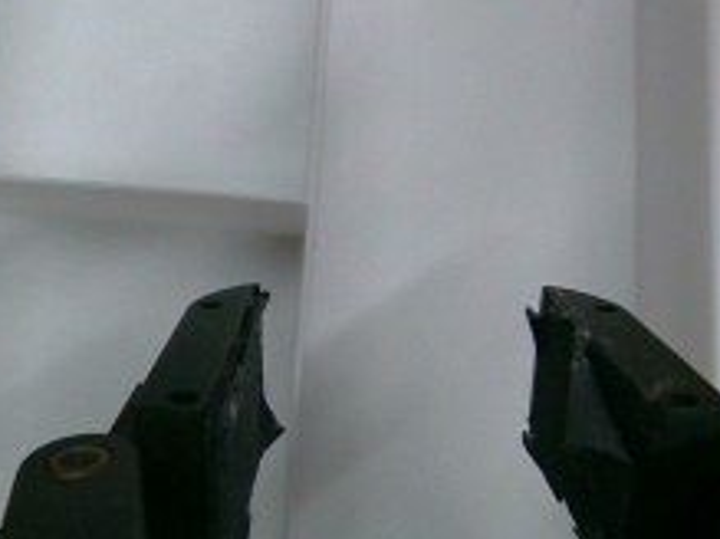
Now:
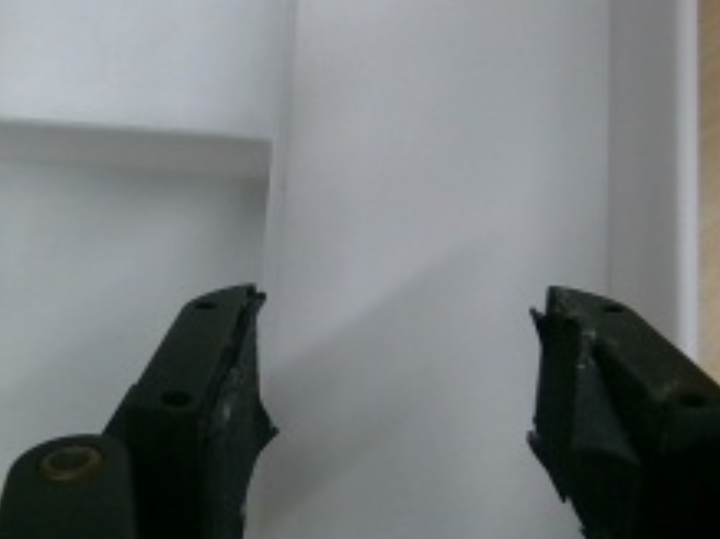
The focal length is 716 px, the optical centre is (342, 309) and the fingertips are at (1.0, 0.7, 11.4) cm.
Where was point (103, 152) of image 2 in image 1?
[127, 208]
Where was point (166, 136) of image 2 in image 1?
[196, 197]
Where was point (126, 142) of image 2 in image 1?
[155, 202]
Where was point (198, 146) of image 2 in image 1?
[223, 203]
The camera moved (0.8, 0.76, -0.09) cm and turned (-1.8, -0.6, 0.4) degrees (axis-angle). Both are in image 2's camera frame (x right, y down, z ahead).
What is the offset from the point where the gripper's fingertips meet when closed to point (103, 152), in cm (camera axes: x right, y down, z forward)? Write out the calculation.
Same point in image 1: (127, 208)
Lens distortion: small
Corrected for the turn = (127, 208) rotated by (1.8, 0.6, -0.4) degrees = (133, 187)
Disparity in y = 187 - 152 = 35 px
Pixels from centre = 187 - 309 = -122 px
Depth = (focal length * move down - pixels from centre * move ahead) / disparity = (716 * 0.76 - (-122) * (-0.09)) / 35 = (544.16 - 10.98) / 35 = 533.18 / 35 = 15.2 cm
Right of the camera = (x - centre x) * depth / focal length = (103 - 342) * 15.2 / 716 = -5.1 cm
Down from the camera = (y - centre y) * depth / focal length = (152 - 309) * 15.2 / 716 = -3.3 cm
Offset = (right, down, depth) - fingertips = (-5.1, -3.3, 15.2) - (1.0, 0.7, 11.4) = (-6.1, -4.0, 3.8) cm
Between the fingers? no
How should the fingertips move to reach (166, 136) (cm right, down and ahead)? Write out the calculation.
Same point in image 1: (196, 197)
Lens distortion: small
Corrected for the turn = (196, 197) rotated by (1.8, 0.6, -0.4) degrees = (202, 175)
Disparity in y = 175 - 136 = 39 px
Pixels from centre = 175 - 309 = -134 px
Depth = (focal length * move down - pixels from centre * move ahead) / disparity = (716 * 0.76 - (-134) * (-0.09)) / 39 = (544.16 - 12.06) / 39 = 532.1 / 39 = 13.6 cm
Right of the camera = (x - centre x) * depth / focal length = (166 - 342) * 13.6 / 716 = -3.3 cm
Down from the camera = (y - centre y) * depth / focal length = (136 - 309) * 13.6 / 716 = -3.3 cm
Offset = (right, down, depth) - fingertips = (-3.3, -3.3, 13.6) - (1.0, 0.7, 11.4) = (-4.3, -4.0, 2.2) cm
Between the fingers? no
